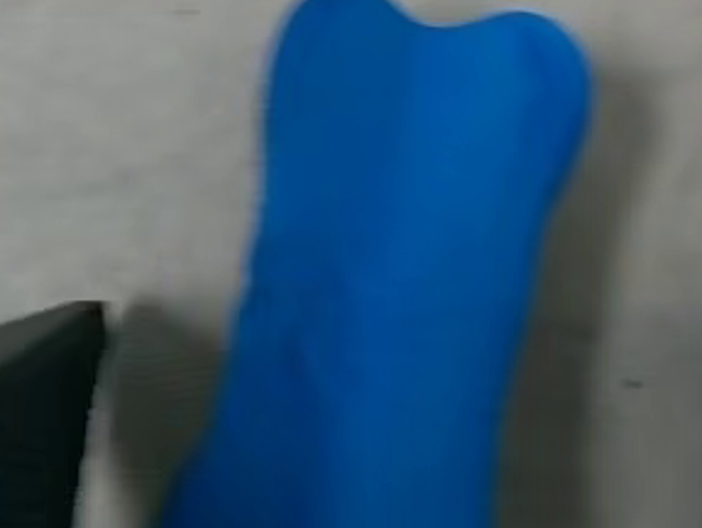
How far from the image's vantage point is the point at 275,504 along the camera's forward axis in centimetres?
8.9

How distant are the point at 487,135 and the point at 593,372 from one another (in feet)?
0.09

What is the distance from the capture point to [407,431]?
3.44 inches

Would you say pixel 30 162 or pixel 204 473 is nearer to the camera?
pixel 204 473

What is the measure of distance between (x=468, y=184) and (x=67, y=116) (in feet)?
0.17

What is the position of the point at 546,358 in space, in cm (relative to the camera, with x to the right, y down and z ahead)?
(2.1, 1.0, 10.4)

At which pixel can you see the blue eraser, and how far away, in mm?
(380, 365), 88 mm

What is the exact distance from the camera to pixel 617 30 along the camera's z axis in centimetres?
11.3

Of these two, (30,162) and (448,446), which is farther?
(30,162)

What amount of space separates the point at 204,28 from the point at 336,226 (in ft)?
0.12

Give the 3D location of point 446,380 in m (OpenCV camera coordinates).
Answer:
(0.009, 0.010, 0.089)

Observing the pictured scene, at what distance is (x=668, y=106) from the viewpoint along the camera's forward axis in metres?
0.11

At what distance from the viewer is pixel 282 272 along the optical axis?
3.73 inches

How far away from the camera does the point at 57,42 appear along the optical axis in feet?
0.38

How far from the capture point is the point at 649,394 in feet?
0.34

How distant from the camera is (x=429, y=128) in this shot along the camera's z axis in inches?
3.70

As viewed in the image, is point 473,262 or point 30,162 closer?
point 473,262
